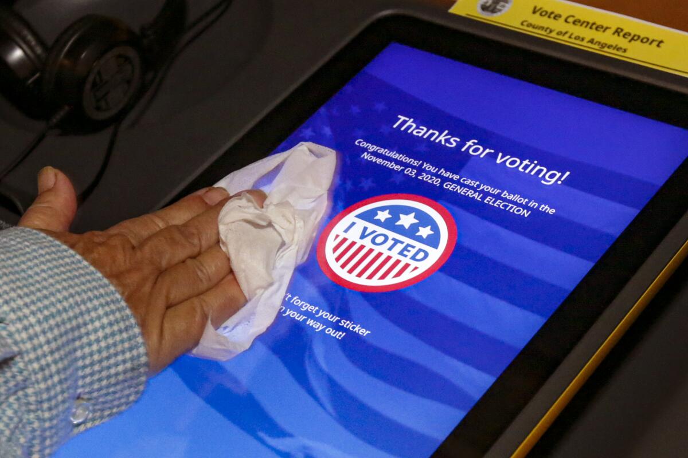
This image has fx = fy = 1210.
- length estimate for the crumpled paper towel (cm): 13.7
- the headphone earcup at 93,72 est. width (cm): 6.3
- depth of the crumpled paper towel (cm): 71.2
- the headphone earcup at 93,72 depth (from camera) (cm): 78.1
